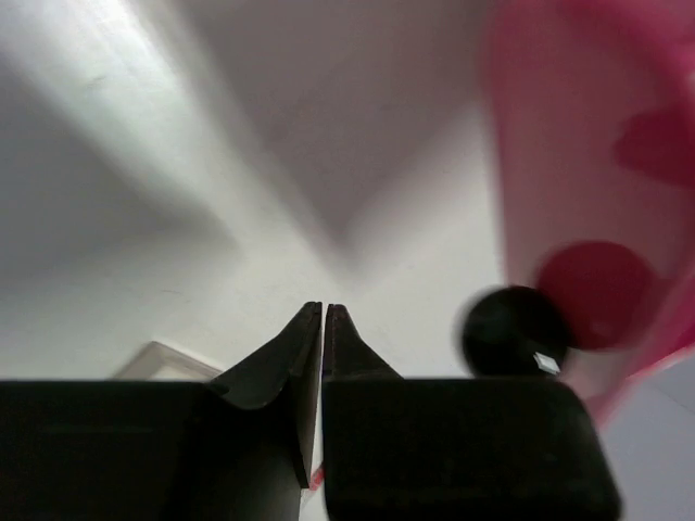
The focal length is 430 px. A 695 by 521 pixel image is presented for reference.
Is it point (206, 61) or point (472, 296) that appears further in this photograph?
point (472, 296)

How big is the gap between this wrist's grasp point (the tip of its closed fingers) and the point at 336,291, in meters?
0.112

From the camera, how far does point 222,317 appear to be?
21.7cm

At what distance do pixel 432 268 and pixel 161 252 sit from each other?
20.2cm

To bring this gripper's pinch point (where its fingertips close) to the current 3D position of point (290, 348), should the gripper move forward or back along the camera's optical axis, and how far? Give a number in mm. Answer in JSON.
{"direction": "back", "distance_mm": 50}

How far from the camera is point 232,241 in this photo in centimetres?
19.4

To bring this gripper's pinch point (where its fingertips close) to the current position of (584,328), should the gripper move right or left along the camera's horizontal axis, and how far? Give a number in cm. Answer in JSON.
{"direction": "right", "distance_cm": 7.4}

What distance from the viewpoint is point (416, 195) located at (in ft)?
0.839

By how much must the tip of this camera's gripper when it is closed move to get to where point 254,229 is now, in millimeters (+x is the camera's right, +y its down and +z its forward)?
(-34, -33, 48)

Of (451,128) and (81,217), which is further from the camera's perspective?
(451,128)

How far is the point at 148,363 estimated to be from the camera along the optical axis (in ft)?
0.637

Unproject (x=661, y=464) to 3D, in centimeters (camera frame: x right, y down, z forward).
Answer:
(52.3, 32.3, 68.4)

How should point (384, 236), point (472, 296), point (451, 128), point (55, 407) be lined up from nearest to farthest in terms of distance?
point (55, 407) < point (451, 128) < point (384, 236) < point (472, 296)

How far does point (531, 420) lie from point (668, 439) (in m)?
0.895

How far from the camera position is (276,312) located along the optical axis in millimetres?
240

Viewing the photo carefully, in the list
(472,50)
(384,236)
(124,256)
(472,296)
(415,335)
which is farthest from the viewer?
(472,296)

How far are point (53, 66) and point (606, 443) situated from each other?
889mm

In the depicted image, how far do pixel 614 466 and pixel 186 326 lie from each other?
31.14 inches

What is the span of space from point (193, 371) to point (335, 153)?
0.423 ft

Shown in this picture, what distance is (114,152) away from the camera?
143 mm

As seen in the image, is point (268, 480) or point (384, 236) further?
point (384, 236)

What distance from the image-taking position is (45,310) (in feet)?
0.523

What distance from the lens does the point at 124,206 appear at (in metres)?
0.155

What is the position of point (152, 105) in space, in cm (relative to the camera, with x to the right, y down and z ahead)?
(-6.3, -5.3, 14.2)

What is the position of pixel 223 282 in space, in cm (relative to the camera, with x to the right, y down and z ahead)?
(-5.6, 0.9, 20.4)

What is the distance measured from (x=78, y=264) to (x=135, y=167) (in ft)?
0.141

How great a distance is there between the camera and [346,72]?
7.03 inches
